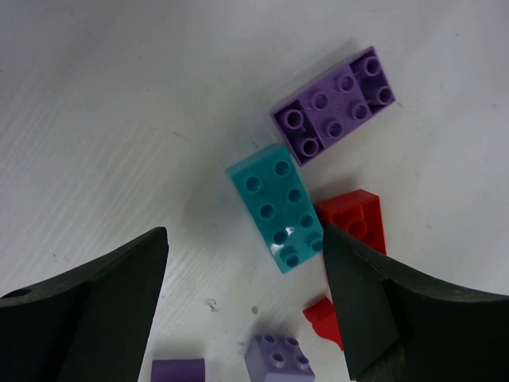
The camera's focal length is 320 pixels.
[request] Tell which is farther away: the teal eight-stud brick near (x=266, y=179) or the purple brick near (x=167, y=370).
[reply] purple brick
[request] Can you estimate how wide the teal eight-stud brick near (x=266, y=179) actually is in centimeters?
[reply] 3.0
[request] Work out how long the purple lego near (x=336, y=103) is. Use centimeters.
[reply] 6.3
